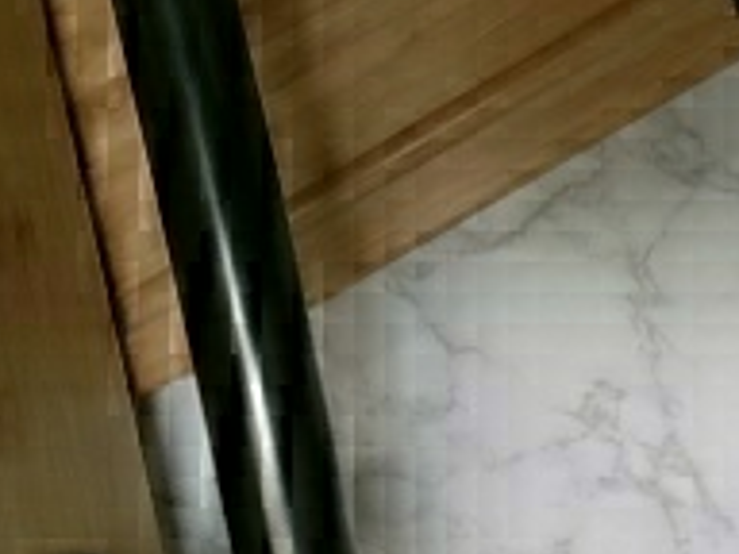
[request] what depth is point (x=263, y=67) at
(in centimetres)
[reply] It's roughly 29 centimetres from the lens.
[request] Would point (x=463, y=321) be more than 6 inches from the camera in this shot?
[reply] Yes
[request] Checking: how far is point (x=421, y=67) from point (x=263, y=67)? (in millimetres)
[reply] Around 38 millimetres.
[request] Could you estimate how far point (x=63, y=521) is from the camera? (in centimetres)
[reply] Close to 25 centimetres.
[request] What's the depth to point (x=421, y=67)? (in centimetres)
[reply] About 28 centimetres.
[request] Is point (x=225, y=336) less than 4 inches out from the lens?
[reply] No
